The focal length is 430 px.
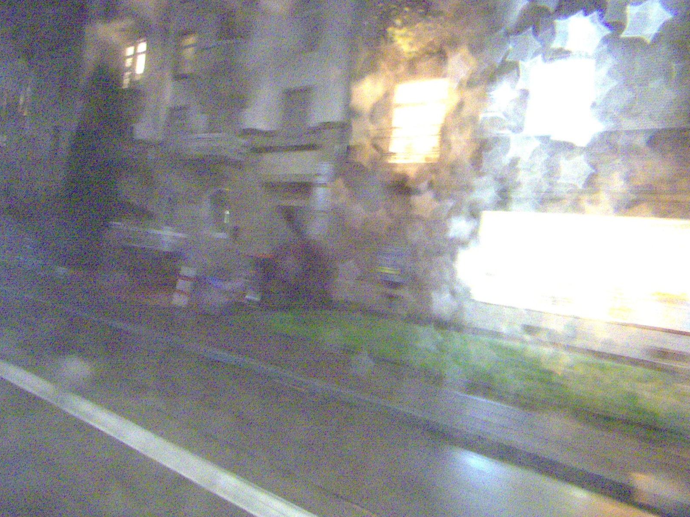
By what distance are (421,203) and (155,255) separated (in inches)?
440

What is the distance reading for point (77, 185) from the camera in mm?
13075

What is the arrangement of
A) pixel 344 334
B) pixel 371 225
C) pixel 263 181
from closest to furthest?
pixel 344 334 < pixel 371 225 < pixel 263 181

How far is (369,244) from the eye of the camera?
13.6m

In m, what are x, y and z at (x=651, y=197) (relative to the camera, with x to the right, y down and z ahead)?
(6.84, -1.30, 9.22)

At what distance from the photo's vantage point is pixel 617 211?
9732 mm

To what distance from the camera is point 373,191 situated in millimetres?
13307

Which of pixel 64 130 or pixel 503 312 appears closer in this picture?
pixel 503 312

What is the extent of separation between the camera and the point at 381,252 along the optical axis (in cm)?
1324

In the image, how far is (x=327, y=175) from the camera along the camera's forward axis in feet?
47.4

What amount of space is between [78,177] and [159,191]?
765 cm

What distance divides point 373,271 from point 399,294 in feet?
3.81

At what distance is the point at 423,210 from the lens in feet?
41.3

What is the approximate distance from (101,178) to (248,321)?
831cm

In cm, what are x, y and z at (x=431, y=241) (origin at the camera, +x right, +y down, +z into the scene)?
(253, -49, 1238)

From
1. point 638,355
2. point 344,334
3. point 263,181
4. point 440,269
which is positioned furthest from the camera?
point 263,181

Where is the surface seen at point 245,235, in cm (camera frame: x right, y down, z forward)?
(-380, -84, 1657)

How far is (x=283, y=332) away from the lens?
7.64 m

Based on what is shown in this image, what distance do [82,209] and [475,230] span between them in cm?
1163

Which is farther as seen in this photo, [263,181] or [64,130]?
[64,130]

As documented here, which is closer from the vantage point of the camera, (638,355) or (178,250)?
(638,355)

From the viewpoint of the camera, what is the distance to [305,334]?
7.46 metres

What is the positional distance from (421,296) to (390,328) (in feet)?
12.8
